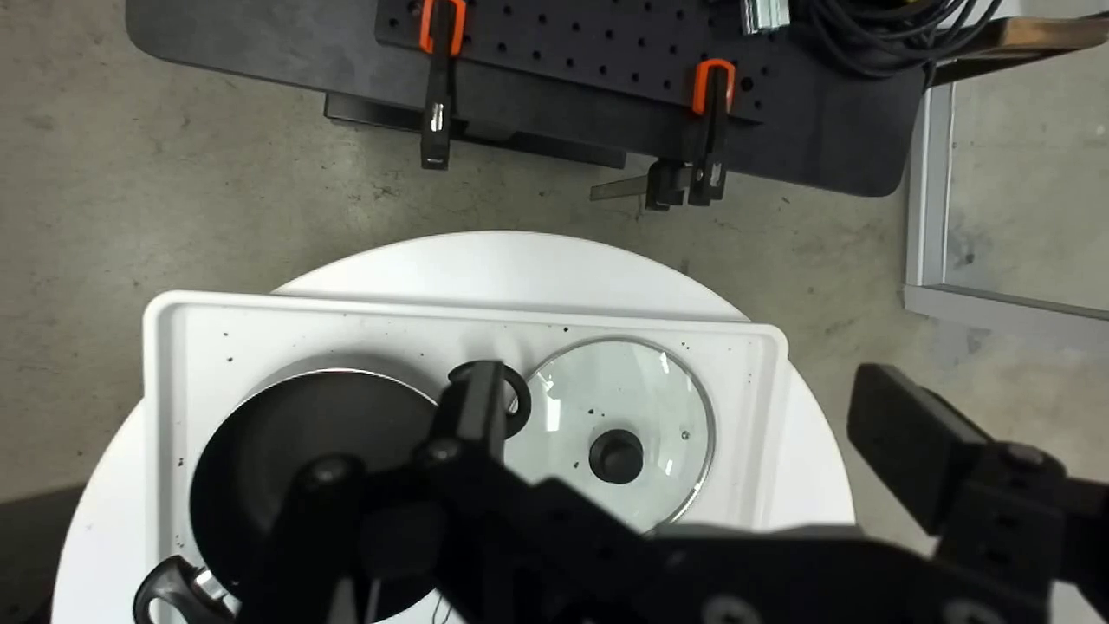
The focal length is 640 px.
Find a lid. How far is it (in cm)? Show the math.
Pixel: (618, 434)
Edge pixels: (527, 384), (708, 466)
Apparent size = sqrt((708 - 527)^2 + (466 - 384)^2) = 199 px
Real size ≈ 23.3 cm
Depth = focal length * real size / apparent size = 640 * 23.3 / 199 = 74.9 cm
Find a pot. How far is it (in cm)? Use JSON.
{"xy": [344, 404], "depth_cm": 65.6}
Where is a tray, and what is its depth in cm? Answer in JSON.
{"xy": [225, 339], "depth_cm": 64.1}
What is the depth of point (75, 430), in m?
1.385
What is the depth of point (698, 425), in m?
0.721
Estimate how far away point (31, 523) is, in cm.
139.6
